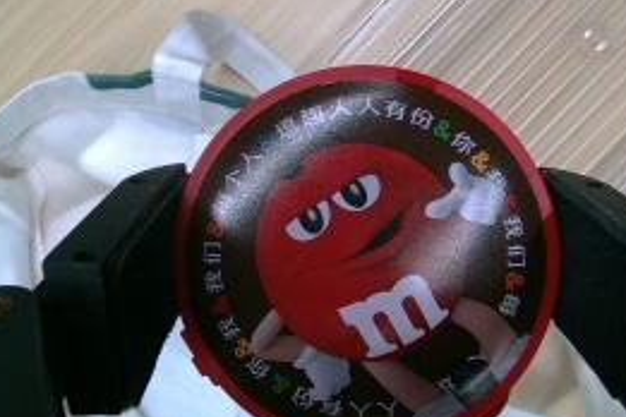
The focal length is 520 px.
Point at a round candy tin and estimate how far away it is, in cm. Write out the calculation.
Pixel: (370, 243)
Opposite edges: (178, 258), (557, 258)
Size in the image = 557 - 178 = 379 px
True size ≈ 6.6 cm
Depth = focal length × true size / size in the image = 520 × 6.6 / 379 = 9.1 cm
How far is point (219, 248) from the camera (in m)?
0.090
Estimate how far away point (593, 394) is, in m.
0.257
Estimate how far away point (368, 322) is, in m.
0.089
